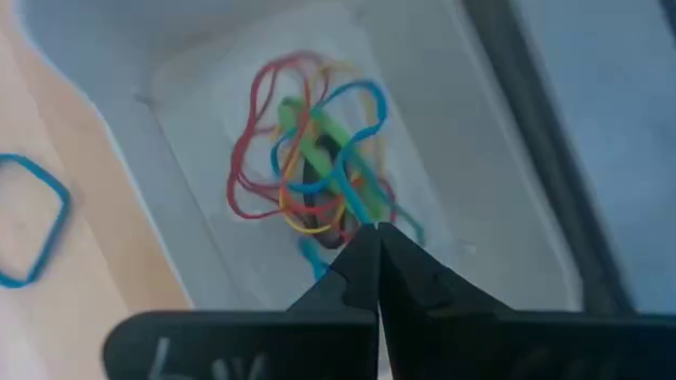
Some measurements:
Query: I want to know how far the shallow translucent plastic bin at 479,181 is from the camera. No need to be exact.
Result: 21 cm.
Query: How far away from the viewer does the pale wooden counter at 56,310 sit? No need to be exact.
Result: 18 cm.
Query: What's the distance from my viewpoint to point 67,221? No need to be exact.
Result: 18 cm.
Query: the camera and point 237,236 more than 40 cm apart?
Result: Nope.
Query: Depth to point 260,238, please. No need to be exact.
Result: 19 cm.
